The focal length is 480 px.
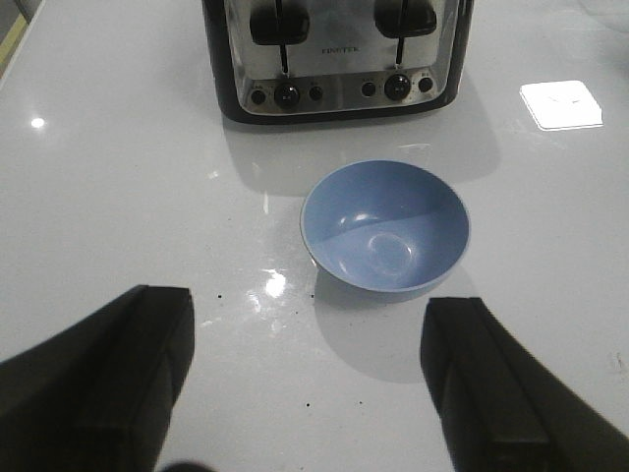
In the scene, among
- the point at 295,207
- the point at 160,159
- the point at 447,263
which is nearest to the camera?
the point at 447,263

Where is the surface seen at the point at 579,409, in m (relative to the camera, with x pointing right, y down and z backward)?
(0.041, 0.030, -0.075)

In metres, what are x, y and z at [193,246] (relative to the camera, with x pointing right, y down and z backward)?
(-0.113, 0.030, -0.445)

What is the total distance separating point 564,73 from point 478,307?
0.588 metres

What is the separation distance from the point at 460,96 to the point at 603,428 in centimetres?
54.2

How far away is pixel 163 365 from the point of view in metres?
0.089

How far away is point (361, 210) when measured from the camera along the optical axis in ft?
1.447

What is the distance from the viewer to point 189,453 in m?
0.334

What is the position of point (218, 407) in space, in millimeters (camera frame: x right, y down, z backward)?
(-70, 141, -353)

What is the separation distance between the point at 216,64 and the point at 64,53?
1.004 ft

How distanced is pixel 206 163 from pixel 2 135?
9.74 inches

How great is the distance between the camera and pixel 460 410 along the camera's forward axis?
0.274ft

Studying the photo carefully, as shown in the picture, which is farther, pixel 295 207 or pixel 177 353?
pixel 295 207

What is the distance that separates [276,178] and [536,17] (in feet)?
1.487

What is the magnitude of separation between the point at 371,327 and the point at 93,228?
0.914ft

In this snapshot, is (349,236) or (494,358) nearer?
(494,358)

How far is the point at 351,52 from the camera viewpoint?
0.478 meters

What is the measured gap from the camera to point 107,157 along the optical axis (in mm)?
525

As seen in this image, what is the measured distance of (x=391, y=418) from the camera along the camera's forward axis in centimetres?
34.5

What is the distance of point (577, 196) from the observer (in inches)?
18.39

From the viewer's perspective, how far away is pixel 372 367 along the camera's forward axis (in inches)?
14.50

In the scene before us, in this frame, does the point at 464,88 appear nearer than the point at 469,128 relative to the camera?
No

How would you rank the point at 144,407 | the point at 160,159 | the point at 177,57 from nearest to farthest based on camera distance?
1. the point at 144,407
2. the point at 160,159
3. the point at 177,57
